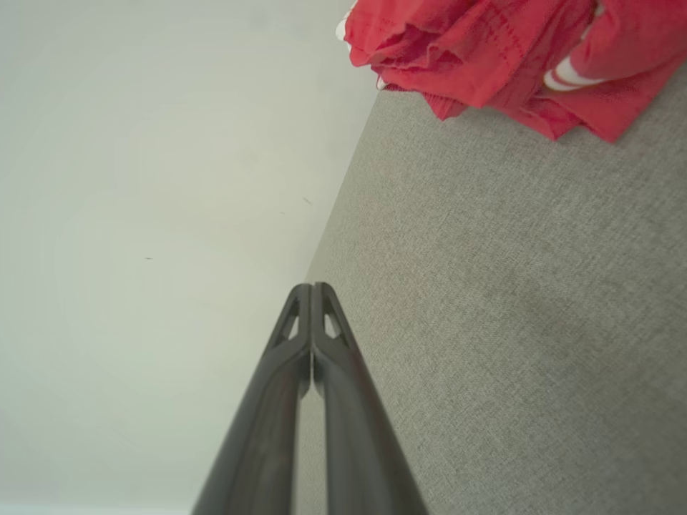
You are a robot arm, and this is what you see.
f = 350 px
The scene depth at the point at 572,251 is 6 in.
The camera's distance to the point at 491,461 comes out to 6 in.
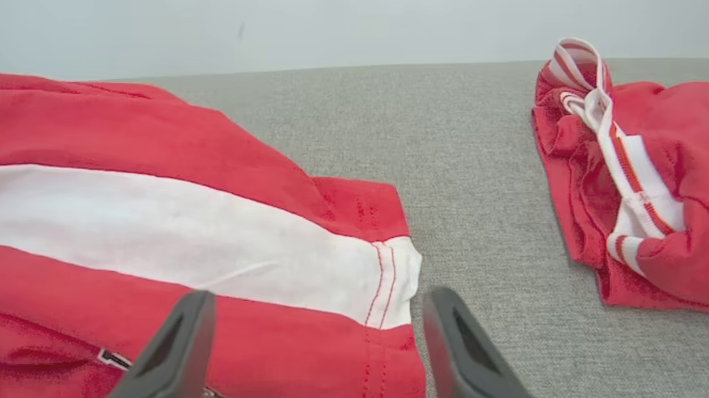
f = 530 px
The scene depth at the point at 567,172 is 10 in.
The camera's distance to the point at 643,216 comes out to 8 in.
